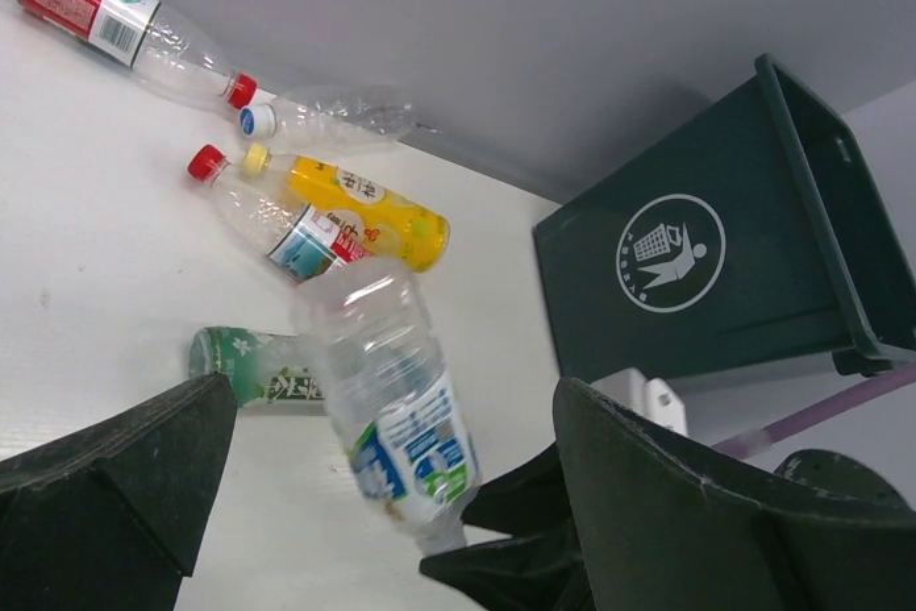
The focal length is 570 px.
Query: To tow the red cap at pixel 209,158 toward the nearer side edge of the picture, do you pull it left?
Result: yes
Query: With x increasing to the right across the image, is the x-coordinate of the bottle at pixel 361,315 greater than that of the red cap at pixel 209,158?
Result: yes
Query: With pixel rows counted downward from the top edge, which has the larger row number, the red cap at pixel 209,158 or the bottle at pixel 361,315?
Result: the bottle
